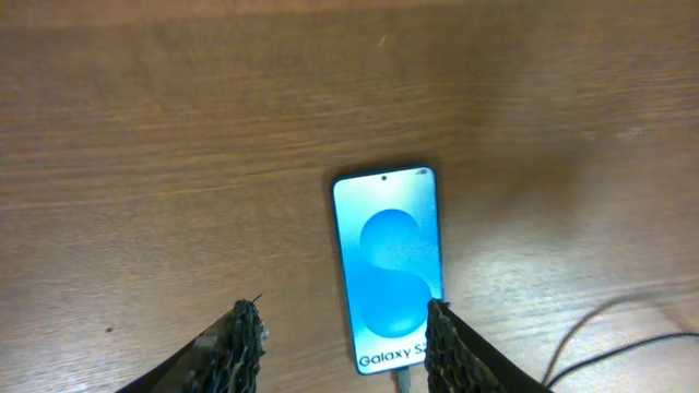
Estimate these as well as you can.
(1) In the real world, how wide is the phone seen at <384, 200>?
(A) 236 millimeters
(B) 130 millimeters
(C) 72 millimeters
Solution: C
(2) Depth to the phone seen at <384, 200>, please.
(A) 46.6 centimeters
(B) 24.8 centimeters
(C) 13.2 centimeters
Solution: B
